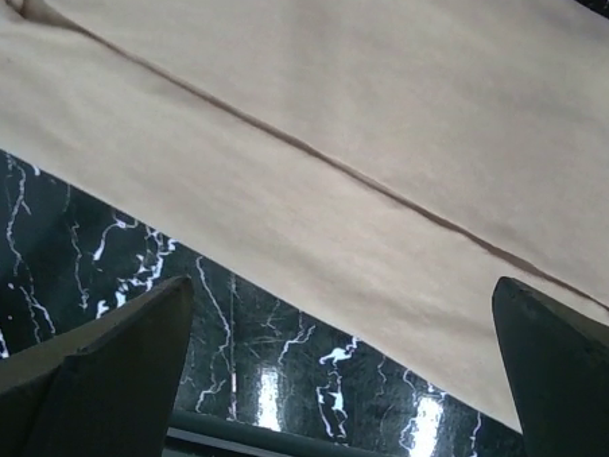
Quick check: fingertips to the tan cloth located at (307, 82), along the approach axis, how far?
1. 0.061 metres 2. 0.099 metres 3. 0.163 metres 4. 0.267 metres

3

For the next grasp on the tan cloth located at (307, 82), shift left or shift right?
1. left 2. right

1

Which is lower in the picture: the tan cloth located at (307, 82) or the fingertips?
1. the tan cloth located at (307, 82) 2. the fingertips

2

